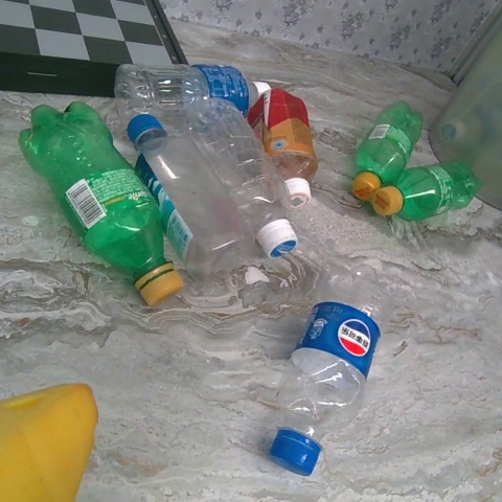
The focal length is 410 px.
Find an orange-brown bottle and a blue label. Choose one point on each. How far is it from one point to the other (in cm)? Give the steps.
Orange-brown bottle: pixel (278, 119), depth ≈ 41.1 cm
Blue label: pixel (341, 329), depth ≈ 28.9 cm
Gap across the image ≈ 19.4 cm
Depth gap = 41.1 - 28.9 = 12.2 cm
Total distance = √(gap across the image² + depth gap²) = √(19.4² + 12.2²) = 22.9 cm
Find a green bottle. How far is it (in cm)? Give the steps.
Position in the image: (108, 206)
Opposite edges: (41, 106), (170, 294)
Apparent size = √((170 - 41)² + (294 - 106)²) = 228 px
True size ≈ 16.1 cm
Depth = focal length × true size / apparent size = 410 × 16.1 / 228 = 29.0 cm
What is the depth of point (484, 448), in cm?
34.6
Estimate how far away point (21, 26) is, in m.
0.370
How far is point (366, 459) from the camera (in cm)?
30.1
